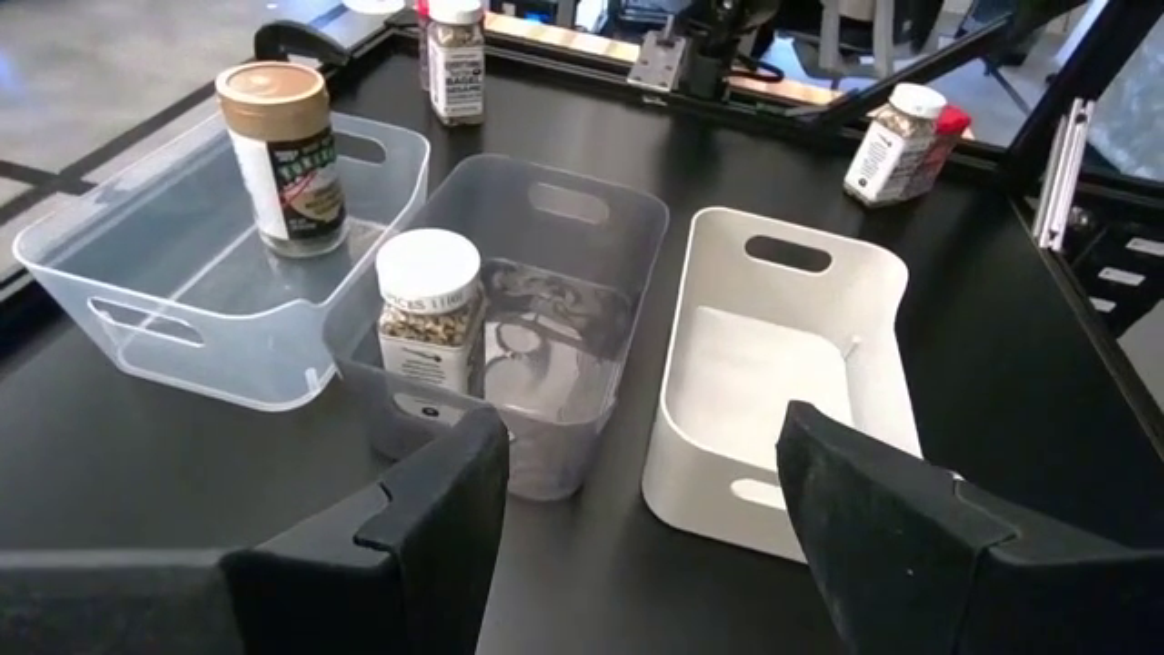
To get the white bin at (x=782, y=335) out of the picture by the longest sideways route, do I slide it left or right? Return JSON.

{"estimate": "left"}

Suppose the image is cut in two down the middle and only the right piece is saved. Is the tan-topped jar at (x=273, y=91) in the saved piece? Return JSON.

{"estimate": "no"}

